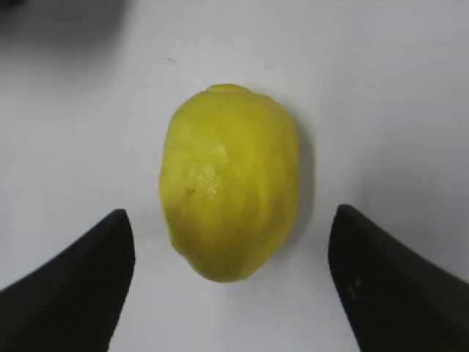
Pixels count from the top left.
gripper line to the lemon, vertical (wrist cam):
Up 12 millimetres
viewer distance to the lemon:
136 millimetres
